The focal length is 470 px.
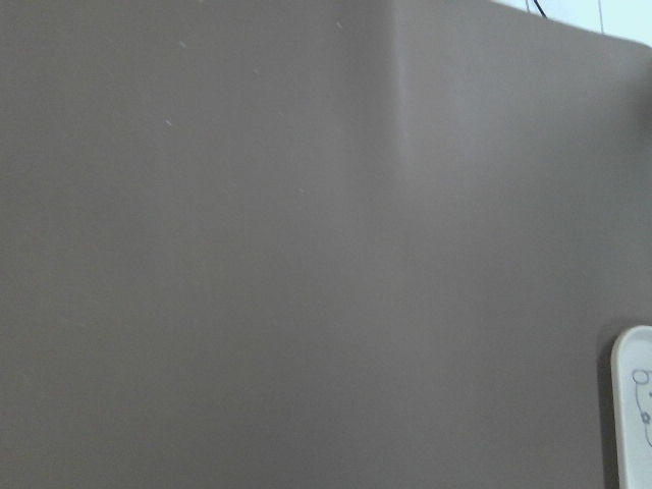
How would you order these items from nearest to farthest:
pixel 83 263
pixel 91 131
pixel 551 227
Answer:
pixel 83 263
pixel 91 131
pixel 551 227

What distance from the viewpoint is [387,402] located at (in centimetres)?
35.9

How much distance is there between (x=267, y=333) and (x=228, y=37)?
0.25 metres

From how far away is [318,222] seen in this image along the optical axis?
0.38 meters

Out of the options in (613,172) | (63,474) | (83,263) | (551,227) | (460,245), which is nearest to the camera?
(63,474)

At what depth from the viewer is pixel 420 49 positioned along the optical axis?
0.45 metres

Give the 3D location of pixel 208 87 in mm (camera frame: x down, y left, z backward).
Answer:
(-128, 94, -380)

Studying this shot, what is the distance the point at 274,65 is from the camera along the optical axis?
40.1 cm

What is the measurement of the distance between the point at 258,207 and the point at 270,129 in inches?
2.66

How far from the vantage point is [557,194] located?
1.490ft

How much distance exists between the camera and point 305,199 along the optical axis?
0.38m

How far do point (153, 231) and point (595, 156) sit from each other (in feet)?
1.41

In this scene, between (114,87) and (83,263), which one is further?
(114,87)

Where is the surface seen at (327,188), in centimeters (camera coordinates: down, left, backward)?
(-4.7, -0.1, -38.9)

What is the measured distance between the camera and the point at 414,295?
387 mm

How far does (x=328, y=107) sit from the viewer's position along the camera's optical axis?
0.41 meters

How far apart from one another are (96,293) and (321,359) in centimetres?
16.5

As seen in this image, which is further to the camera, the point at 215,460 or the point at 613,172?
the point at 613,172

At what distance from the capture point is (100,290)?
1.058ft

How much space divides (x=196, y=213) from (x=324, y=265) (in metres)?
0.10

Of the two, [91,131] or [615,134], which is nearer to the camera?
[91,131]

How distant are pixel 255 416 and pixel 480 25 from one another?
0.42 m

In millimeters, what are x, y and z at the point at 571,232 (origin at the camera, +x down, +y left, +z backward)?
(-13, -232, -447)
